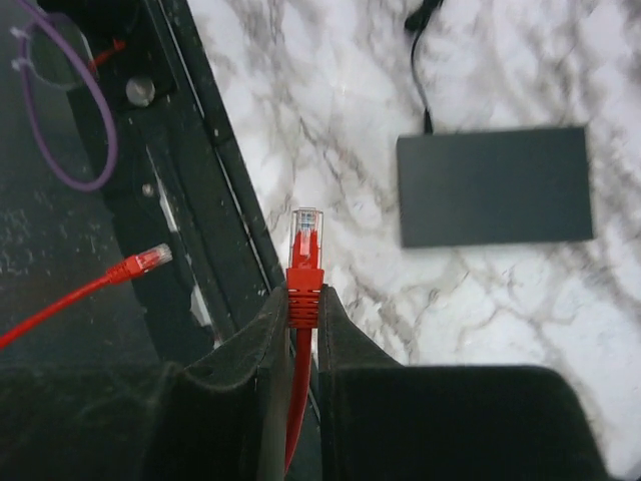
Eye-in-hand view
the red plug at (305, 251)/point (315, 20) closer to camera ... the red plug at (305, 251)
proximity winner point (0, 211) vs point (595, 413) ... point (595, 413)
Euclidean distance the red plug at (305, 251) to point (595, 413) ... 13.6 in
